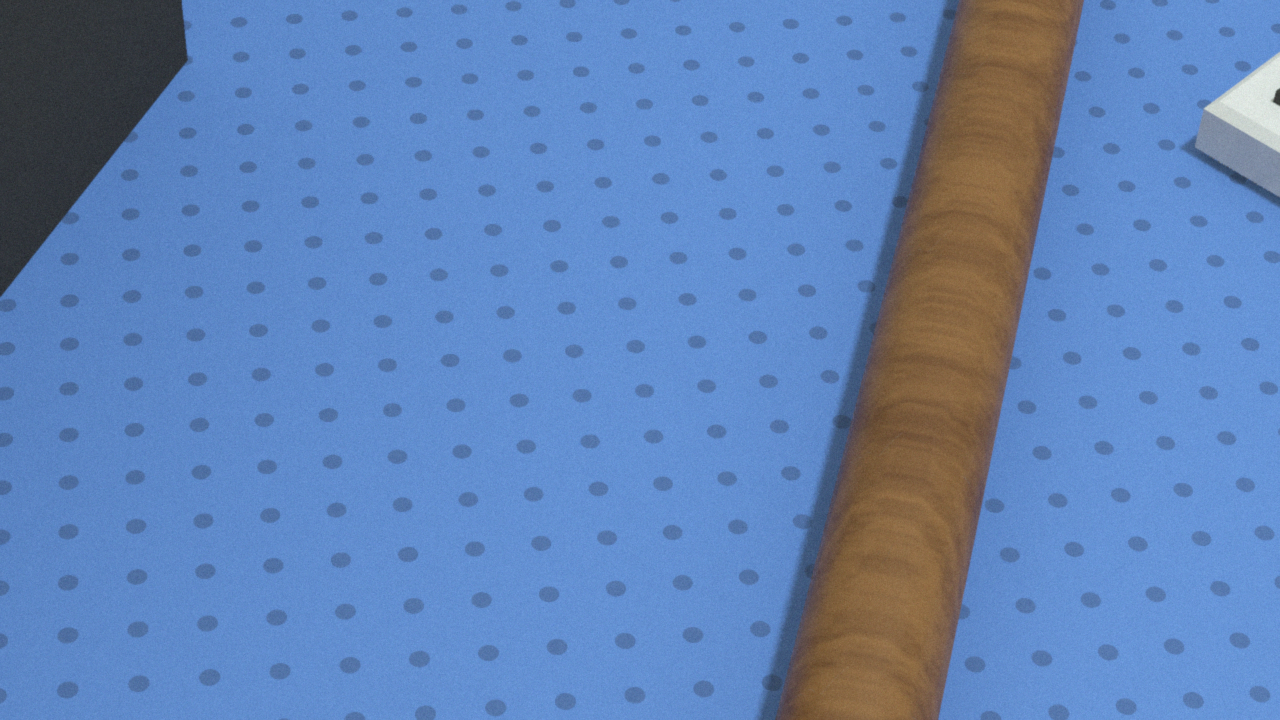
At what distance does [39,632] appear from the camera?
0.458 m

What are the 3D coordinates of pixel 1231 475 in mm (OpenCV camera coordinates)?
(106, 21, 493)

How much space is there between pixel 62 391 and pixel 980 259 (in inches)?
6.58

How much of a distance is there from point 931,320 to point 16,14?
171mm

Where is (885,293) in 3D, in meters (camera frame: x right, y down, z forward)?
(0.045, -0.012, 0.501)

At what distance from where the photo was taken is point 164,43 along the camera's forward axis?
551 millimetres

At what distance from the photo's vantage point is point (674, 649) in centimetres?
46.0

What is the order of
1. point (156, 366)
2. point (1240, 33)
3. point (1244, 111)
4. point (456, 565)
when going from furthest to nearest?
point (1240, 33) > point (1244, 111) > point (156, 366) > point (456, 565)

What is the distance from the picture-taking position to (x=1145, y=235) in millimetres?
537

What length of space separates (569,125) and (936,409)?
122mm

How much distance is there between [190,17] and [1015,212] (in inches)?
7.16

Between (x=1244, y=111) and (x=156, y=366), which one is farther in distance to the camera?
(x=1244, y=111)

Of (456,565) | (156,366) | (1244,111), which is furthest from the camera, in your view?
(1244,111)

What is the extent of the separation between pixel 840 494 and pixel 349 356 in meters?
0.101

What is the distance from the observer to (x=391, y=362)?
19.89 inches

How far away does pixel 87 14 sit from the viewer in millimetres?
515

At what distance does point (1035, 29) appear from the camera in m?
0.542

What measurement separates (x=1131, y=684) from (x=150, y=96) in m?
0.229

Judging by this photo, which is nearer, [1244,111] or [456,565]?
[456,565]

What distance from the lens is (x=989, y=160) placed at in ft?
1.681

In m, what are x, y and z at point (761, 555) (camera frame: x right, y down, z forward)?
(0.021, 0.034, 0.476)

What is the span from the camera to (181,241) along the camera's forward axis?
1.726 feet

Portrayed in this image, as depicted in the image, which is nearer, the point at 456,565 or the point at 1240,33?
the point at 456,565
